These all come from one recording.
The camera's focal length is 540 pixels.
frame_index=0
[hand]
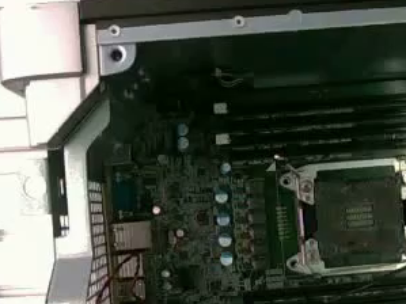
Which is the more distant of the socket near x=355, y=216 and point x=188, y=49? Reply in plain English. Checking the socket near x=355, y=216 against point x=188, y=49, the farther from the camera turns out to be the socket near x=355, y=216.
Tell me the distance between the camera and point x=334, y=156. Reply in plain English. Point x=334, y=156 lies at roughly 0.361 metres from the camera.
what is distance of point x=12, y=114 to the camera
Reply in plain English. The estimated depth of point x=12, y=114 from the camera is 0.392 metres.
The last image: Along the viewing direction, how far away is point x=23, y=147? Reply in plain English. Along the camera's viewing axis, point x=23, y=147 is 0.390 metres out.
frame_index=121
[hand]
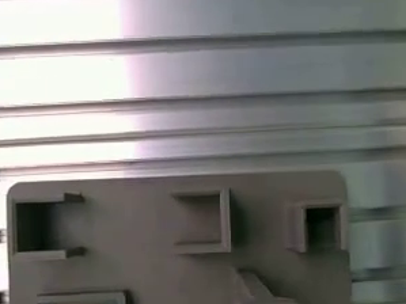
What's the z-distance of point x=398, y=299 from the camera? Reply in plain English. In this image, the depth of point x=398, y=299 is roughly 0.345 metres.
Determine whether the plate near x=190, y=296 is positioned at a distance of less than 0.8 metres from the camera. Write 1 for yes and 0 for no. 1
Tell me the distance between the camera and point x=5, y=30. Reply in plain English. The picture puts point x=5, y=30 at a depth of 0.367 metres.
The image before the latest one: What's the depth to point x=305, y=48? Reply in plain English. The distance from the camera to point x=305, y=48 is 0.255 metres.
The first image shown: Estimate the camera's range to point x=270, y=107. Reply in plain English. The range from the camera to point x=270, y=107 is 0.365 metres.
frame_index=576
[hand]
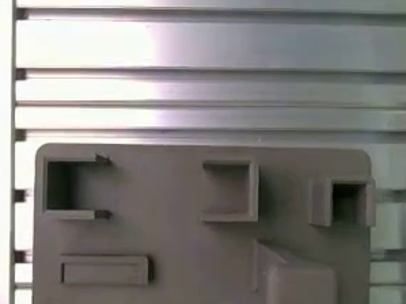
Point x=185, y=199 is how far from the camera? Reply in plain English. In camera coordinates, point x=185, y=199 has a depth of 0.348 metres.
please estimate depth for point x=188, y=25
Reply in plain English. In camera coordinates, point x=188, y=25 has a depth of 0.365 metres.
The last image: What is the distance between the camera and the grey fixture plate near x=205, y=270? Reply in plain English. The distance between the lens and the grey fixture plate near x=205, y=270 is 0.344 metres.
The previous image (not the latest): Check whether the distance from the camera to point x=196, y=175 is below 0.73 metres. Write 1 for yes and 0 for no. 1
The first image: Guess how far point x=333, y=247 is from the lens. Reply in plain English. In camera coordinates, point x=333, y=247 has a depth of 0.353 metres.
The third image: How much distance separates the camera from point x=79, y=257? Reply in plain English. From the lens, point x=79, y=257 is about 0.336 metres away.
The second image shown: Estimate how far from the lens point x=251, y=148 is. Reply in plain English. Point x=251, y=148 is at a depth of 0.356 metres.
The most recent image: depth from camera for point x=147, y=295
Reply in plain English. The scene depth at point x=147, y=295 is 0.343 metres.
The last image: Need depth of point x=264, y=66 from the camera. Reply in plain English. The picture puts point x=264, y=66 at a depth of 0.362 metres.
